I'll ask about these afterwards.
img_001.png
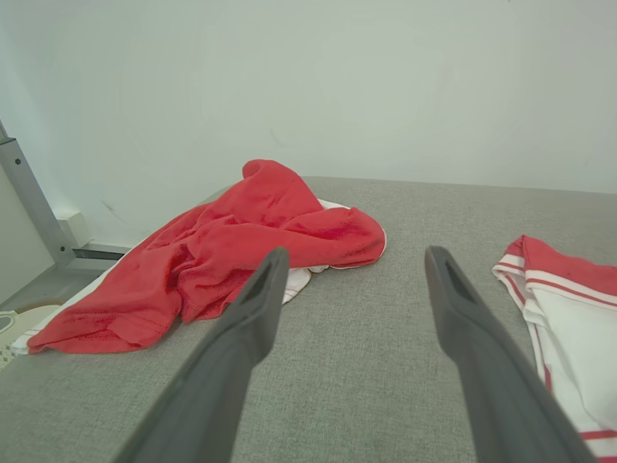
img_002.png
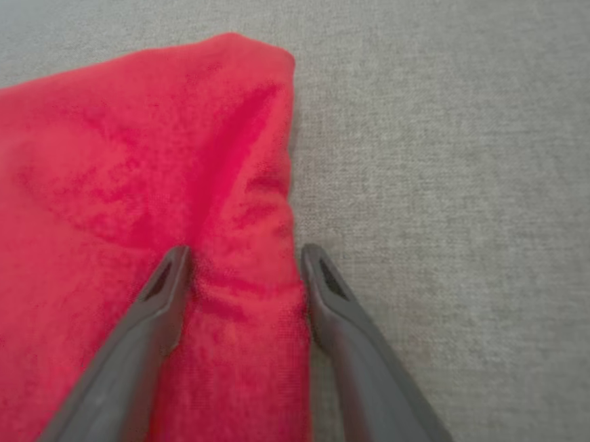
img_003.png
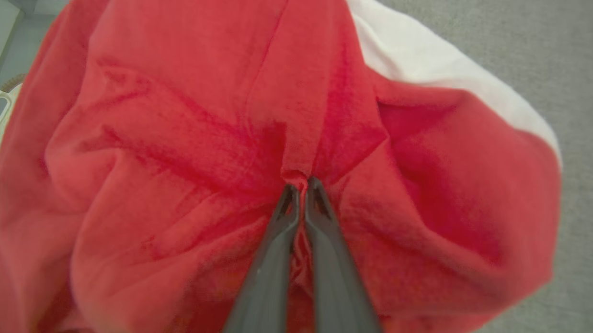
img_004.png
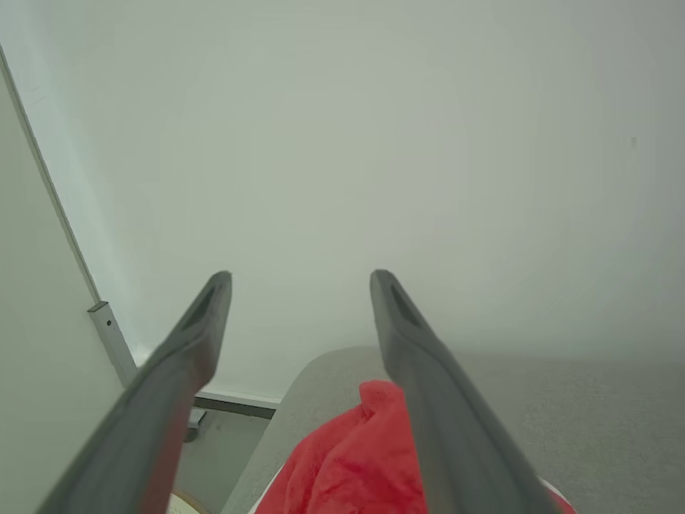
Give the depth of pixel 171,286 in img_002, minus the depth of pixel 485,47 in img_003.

-1.1 in

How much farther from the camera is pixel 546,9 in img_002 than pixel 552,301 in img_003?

1.6 in

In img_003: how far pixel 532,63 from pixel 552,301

4.6 in

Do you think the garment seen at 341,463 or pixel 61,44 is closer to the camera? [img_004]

the garment seen at 341,463

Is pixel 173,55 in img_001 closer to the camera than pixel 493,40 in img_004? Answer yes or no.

no

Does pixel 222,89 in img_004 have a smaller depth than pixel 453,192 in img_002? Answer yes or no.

no

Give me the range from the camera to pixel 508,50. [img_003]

4.5 in

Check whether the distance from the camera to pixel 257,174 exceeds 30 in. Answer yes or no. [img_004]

no

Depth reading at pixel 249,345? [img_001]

3.2 in

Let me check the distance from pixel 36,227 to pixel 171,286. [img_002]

2.5 in

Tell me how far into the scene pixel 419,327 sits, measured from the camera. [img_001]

9.4 in

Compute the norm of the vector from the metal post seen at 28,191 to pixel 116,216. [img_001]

6.8 in

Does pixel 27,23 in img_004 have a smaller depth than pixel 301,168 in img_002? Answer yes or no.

no

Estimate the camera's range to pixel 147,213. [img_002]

4.4 in

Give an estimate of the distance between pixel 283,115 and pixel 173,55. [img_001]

8.9 in

